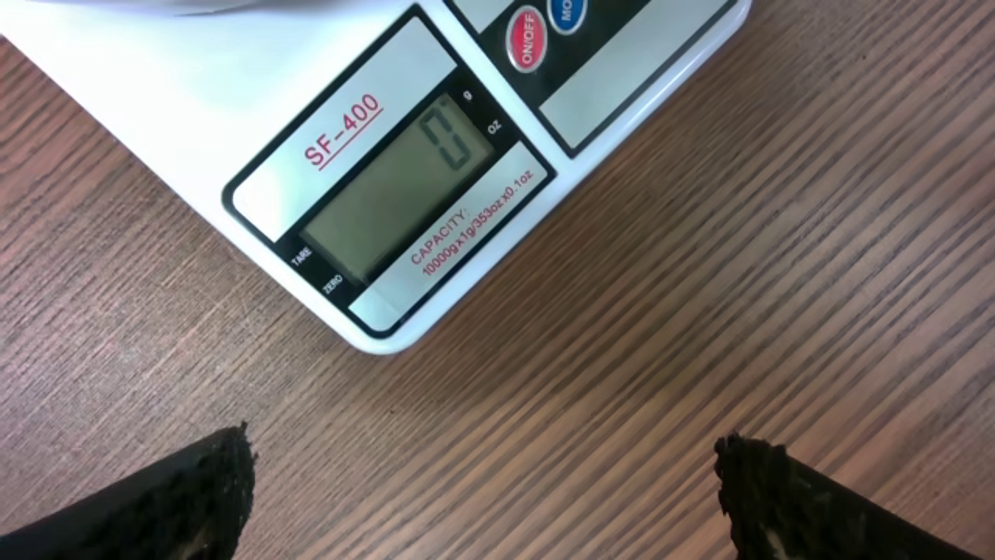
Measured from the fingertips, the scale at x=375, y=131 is 8.3 centimeters away.
